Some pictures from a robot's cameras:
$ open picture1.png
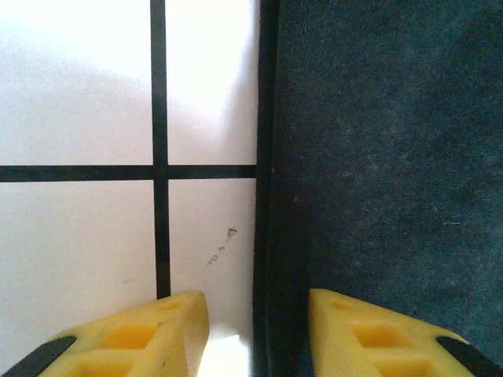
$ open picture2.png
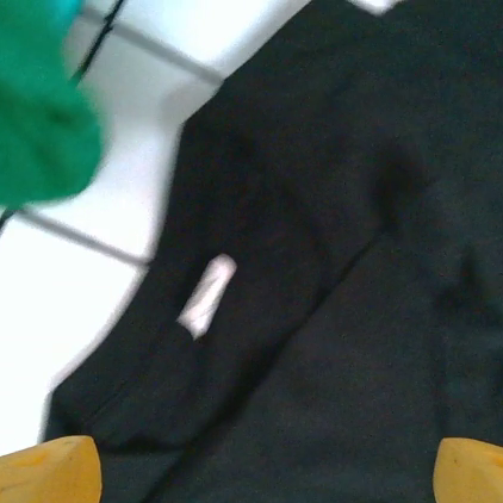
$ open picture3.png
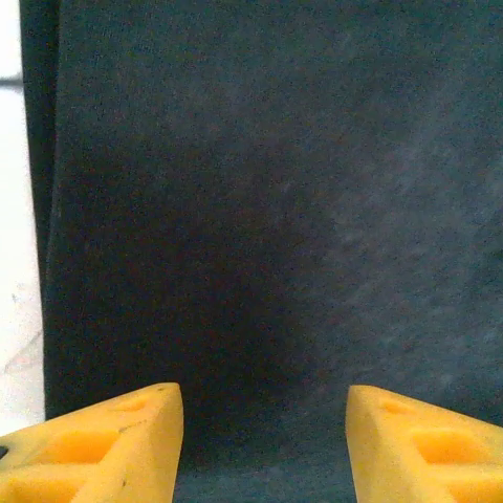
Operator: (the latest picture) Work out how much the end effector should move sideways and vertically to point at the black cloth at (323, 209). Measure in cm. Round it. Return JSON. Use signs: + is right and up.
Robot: {"right_cm": 2, "up_cm": 3}
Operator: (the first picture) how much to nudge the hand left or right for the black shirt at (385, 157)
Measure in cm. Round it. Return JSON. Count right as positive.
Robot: {"right_cm": 4}
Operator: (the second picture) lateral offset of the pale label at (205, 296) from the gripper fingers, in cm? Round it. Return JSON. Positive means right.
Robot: {"right_cm": -3}
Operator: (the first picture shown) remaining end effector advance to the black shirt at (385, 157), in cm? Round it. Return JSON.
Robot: {"result_cm": 3}
